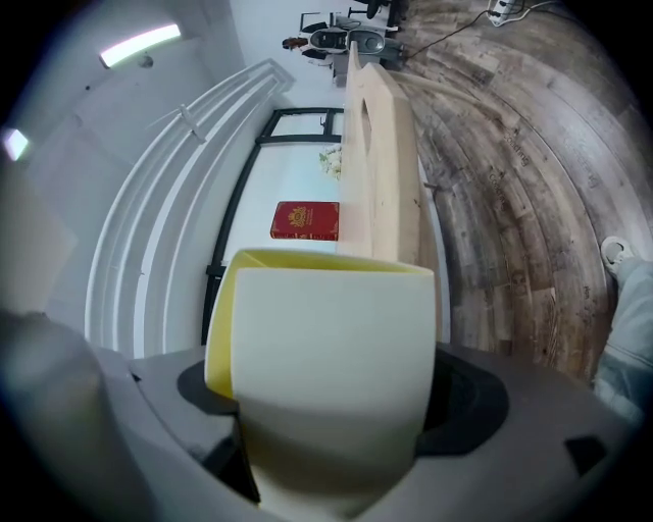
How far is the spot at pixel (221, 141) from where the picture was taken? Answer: 118.6 centimeters
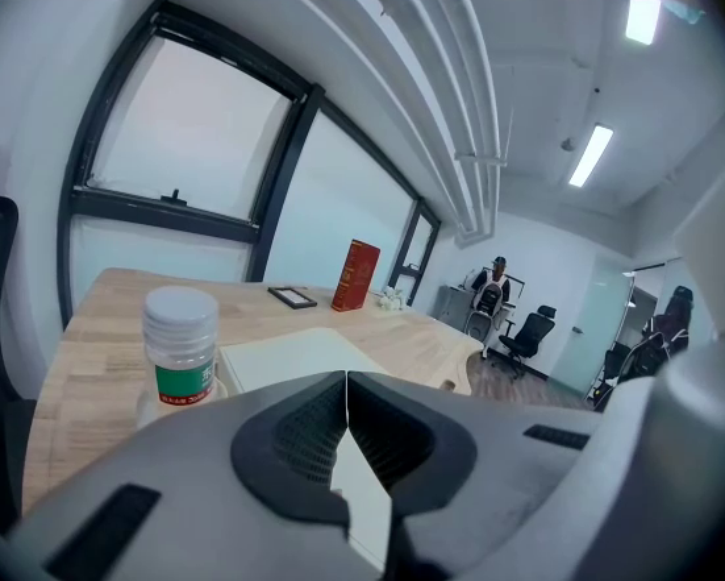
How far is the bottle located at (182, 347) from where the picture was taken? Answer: 7.1 centimeters
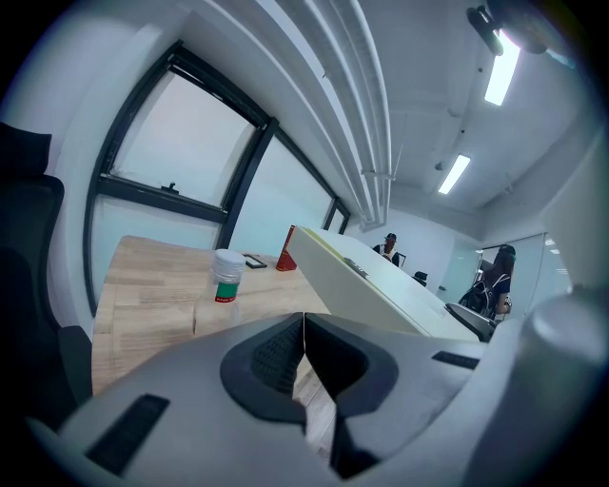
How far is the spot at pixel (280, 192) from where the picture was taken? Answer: 139.8 centimeters
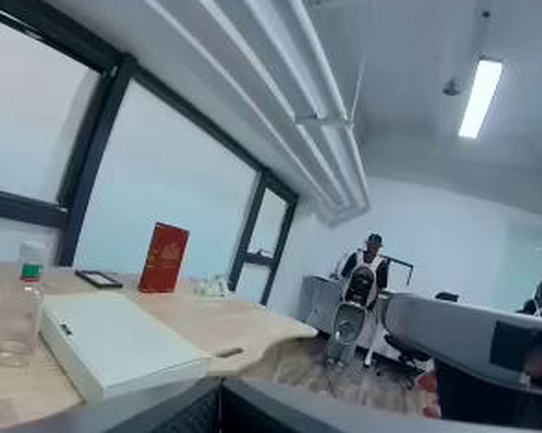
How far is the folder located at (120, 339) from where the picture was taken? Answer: 41.7 centimeters
